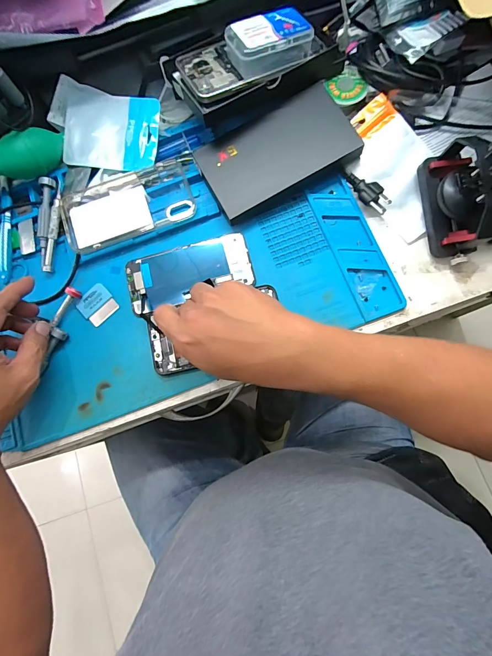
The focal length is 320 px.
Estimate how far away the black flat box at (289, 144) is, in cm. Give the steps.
Endpoints: (210, 190), (345, 116)
Physical size ~ 18.4 cm
Size in the image = sqrt((345 - 210)**2 + (190 - 116)**2) = 154 px
Distance = focal length * physical size / size in the image = 320 * 18.4 / 154 = 38.2 cm
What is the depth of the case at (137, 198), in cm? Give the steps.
Endpoints: (63, 226), (189, 186)
Physical size ~ 15.9 cm
Size in the image = sqrt((189 - 63)**2 + (226 - 186)**2) = 132 px
Distance = focal length * physical size / size in the image = 320 * 15.9 / 132 = 38.5 cm
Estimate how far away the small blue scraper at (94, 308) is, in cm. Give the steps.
Endpoints: (83, 317), (110, 293)
Physical size ~ 4.2 cm
Size in the image = sqrt((110 - 83)**2 + (317 - 293)**2) = 36 px
Distance = focal length * physical size / size in the image = 320 * 4.2 / 36 = 37.3 cm
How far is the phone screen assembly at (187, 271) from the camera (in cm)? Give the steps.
Endpoints: (128, 291), (249, 256)
Physical size ~ 14.8 cm
Size in the image = sqrt((249 - 128)**2 + (291 - 256)**2) = 126 px
Distance = focal length * physical size / size in the image = 320 * 14.8 / 126 = 37.6 cm
